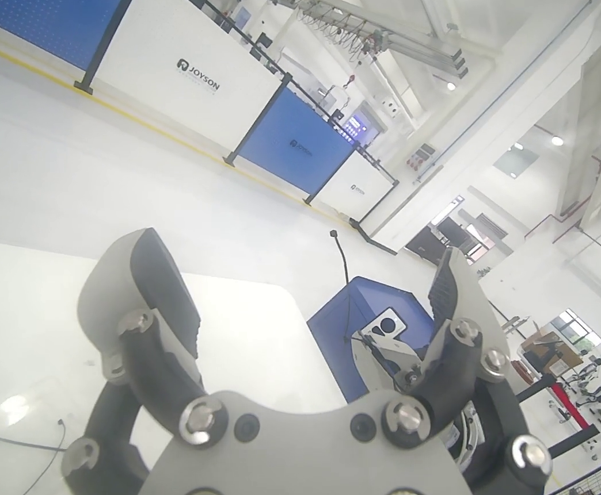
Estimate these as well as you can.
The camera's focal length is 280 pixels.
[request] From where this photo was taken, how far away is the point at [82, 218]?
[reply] About 1.38 metres.
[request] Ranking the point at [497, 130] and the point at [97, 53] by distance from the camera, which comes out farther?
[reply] The point at [497, 130].
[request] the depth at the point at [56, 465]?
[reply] About 0.27 metres.
